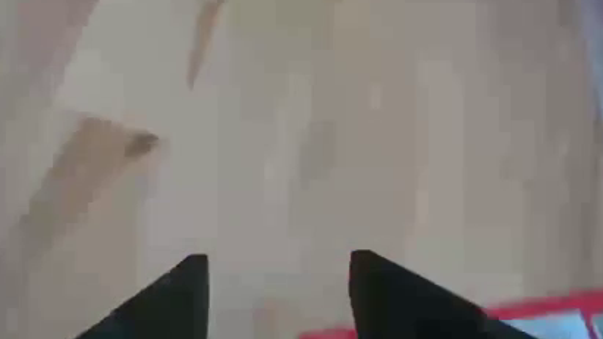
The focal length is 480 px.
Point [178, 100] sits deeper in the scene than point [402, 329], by 7.9 centimeters.
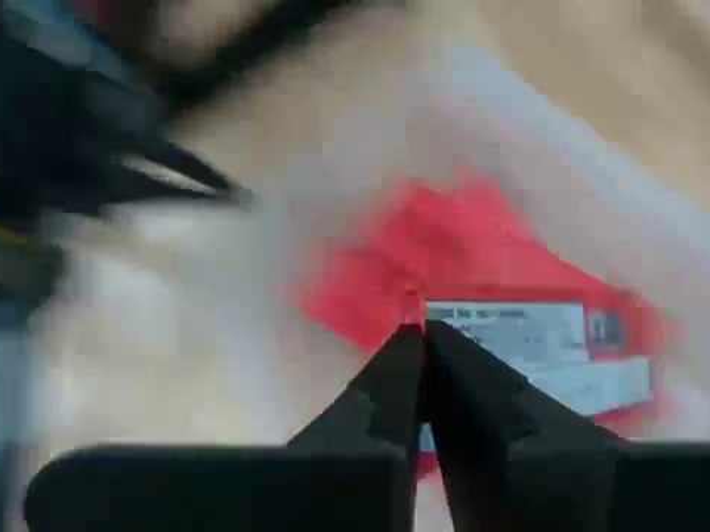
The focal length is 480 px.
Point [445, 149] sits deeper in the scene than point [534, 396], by 25.4 centimeters.
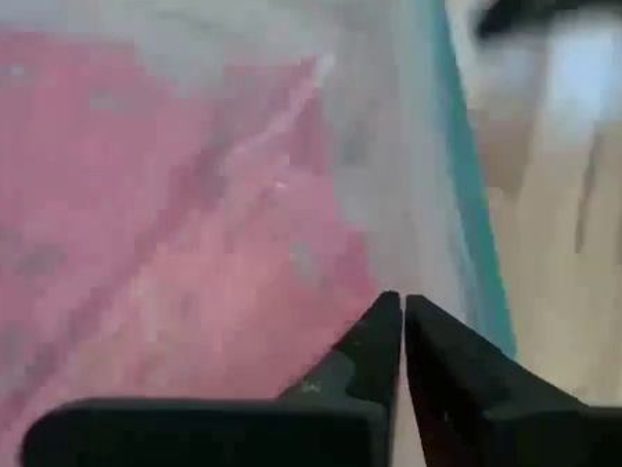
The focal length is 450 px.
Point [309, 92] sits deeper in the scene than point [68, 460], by 21.0 centimeters.
